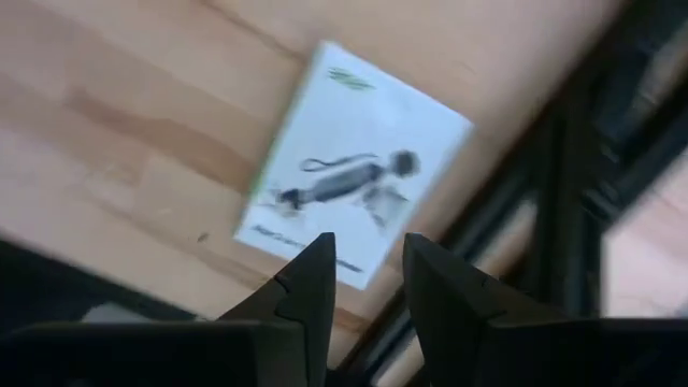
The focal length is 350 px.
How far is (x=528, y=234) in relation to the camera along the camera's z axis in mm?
208

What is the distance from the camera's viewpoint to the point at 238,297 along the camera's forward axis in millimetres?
237

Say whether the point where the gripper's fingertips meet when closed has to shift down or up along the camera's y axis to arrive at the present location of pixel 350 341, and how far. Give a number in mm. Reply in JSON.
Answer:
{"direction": "down", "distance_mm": 88}

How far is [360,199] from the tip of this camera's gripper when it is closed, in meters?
0.082

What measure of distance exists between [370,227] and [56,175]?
183 millimetres

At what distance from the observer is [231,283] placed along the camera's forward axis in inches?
9.11

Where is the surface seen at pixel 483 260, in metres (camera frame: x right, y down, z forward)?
(0.086, 0.041, 0.213)

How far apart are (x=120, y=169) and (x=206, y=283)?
88 mm

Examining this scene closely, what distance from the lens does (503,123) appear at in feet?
0.617

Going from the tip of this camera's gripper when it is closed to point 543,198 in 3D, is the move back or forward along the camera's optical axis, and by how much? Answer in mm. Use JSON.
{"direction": "forward", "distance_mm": 41}

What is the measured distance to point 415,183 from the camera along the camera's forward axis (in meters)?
0.187

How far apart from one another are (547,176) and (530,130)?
0.043 meters

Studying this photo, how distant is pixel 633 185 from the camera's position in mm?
172

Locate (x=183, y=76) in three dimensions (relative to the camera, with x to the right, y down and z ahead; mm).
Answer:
(-82, -59, 178)

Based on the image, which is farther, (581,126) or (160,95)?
(160,95)

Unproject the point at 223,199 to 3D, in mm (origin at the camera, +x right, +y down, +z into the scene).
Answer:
(-71, 4, 207)

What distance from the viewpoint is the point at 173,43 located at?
0.564 feet

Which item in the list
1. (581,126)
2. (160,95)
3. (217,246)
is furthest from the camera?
(217,246)

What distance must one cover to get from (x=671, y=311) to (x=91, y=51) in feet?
1.263

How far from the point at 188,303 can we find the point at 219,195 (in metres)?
0.088

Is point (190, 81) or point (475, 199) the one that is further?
point (475, 199)

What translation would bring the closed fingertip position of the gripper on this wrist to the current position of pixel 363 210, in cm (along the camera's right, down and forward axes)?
(0.1, -0.9, 8.3)

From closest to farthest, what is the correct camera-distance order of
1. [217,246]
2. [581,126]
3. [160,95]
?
[581,126] < [160,95] < [217,246]

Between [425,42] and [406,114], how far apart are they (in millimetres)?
37

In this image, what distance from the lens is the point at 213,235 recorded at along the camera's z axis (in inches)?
8.54

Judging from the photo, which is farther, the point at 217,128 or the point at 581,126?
the point at 217,128

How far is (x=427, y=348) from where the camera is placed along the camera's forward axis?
85 millimetres
